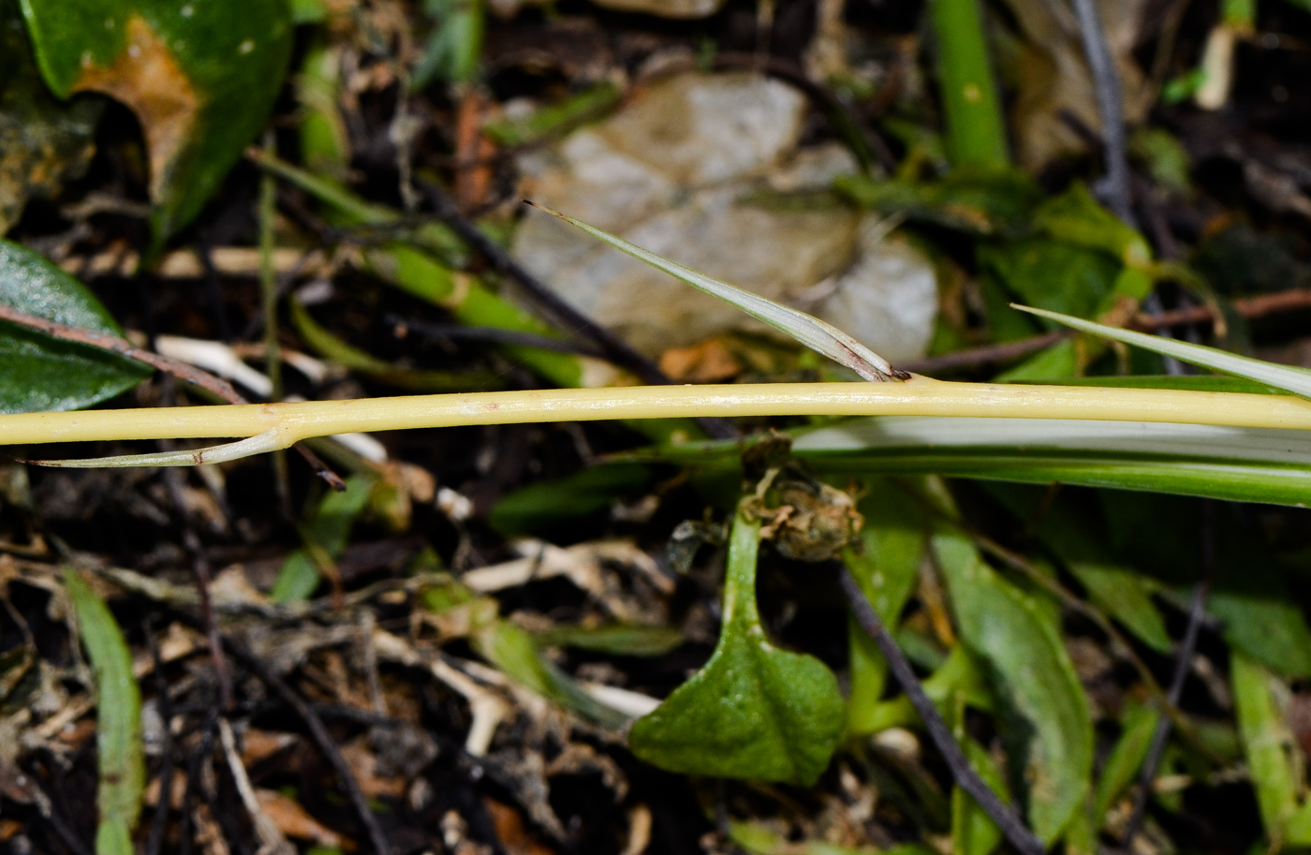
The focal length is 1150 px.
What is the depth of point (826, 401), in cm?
9.6
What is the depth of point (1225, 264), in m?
0.164
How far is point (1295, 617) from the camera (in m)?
0.146
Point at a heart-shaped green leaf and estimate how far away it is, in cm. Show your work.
Pixel: (746, 698)
Edge pixels: (738, 776), (759, 524)
Size in the image = √((759 - 738)² + (776 - 524)²) = 253 px
Actual size ≈ 2.6 cm
Depth = focal length × actual size / size in the image = 1150 × 2.6 / 253 = 11.8 cm
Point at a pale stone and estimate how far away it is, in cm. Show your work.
Pixel: (717, 223)
Edge pixels: (521, 168), (934, 278)
Size in the image = √((934 - 521)² + (278 - 168)²) = 427 px
Actual size ≈ 6.0 cm
Depth = focal length × actual size / size in the image = 1150 × 6.0 / 427 = 16.2 cm
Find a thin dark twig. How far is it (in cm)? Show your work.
Pixel: (1177, 675)
Edge pixels: (1130, 848), (1215, 505)
Size in the image = √((1215 - 1130)² + (848 - 505)²) = 353 px
Actual size ≈ 4.5 cm
Depth = focal length × actual size / size in the image = 1150 × 4.5 / 353 = 14.7 cm
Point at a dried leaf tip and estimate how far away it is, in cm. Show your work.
Pixel: (758, 307)
Edge pixels: (524, 199), (907, 377)
Size in the image = √((907 - 524)² + (377 - 199)²) = 422 px
Actual size ≈ 3.6 cm
Depth = focal length × actual size / size in the image = 1150 × 3.6 / 422 = 9.8 cm
